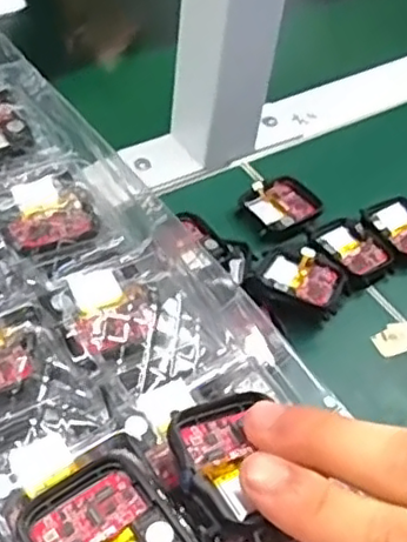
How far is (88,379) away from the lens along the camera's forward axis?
0.228m

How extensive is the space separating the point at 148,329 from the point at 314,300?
0.159m

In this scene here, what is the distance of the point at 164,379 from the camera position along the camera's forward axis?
230 mm

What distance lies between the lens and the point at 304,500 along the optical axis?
0.602 ft

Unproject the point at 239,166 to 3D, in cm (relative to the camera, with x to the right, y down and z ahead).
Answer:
(2.2, -6.4, 47.1)

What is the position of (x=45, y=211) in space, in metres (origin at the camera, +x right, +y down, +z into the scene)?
(-0.061, -0.022, 0.286)

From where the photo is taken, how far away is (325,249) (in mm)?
411

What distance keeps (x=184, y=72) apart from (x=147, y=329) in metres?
0.244

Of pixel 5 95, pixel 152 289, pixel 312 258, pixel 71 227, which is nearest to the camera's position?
pixel 152 289

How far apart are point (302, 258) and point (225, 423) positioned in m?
0.193

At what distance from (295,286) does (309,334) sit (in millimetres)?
26

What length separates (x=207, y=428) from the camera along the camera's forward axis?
0.214 meters

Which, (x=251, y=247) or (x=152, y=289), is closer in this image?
(x=152, y=289)

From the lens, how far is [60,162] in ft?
0.973

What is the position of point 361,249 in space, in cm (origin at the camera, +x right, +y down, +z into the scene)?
(8.9, -1.1, 42.1)

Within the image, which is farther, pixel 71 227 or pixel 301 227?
pixel 301 227

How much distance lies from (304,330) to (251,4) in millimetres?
168

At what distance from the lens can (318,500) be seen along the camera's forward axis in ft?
0.600

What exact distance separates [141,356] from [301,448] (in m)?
0.062

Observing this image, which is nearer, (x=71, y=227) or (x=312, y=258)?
(x=71, y=227)

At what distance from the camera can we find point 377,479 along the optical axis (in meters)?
0.186

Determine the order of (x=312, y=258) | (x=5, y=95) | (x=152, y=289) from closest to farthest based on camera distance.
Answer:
1. (x=152, y=289)
2. (x=5, y=95)
3. (x=312, y=258)

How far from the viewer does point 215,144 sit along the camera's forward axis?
450 millimetres
